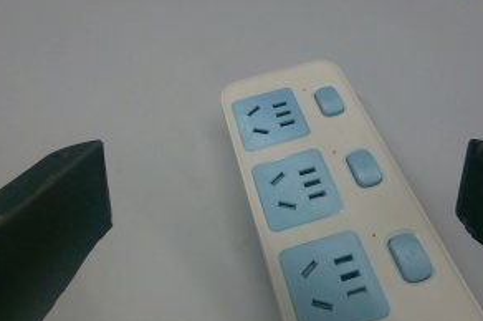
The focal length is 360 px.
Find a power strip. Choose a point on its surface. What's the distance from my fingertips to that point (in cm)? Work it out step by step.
Where the fingertips would meet: pixel (279, 158), depth ≈ 11.2 cm
Power strip: pixel (323, 206), depth ≈ 15.6 cm
Ahead = object depth - fingertip depth = 15.6 - 11.2 = 4.4 cm
Right of the fingertips ≈ 2.3 cm
Down from the fingertips ≈ 2.4 cm
Straight-line distance = sqrt(ahead^2 + right^2 + down^2) = sqrt(4.4^2 + 2.3^2 + 2.4^2) = 5.5 cm
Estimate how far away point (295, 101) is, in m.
0.190
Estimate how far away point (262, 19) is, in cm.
27.8
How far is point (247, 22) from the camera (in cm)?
27.7
